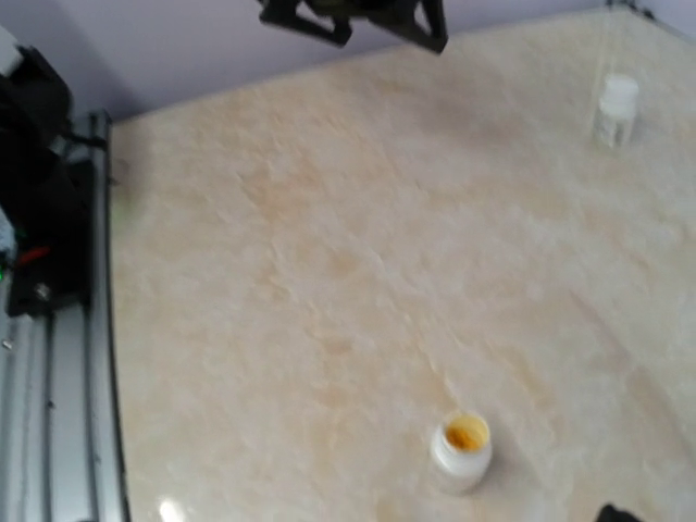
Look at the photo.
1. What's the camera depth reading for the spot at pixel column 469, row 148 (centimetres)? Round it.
48 centimeters
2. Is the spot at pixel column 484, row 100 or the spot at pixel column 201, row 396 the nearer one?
the spot at pixel column 201, row 396
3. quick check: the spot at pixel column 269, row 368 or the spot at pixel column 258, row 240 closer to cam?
the spot at pixel column 269, row 368
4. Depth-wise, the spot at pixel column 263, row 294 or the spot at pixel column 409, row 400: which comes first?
the spot at pixel column 409, row 400
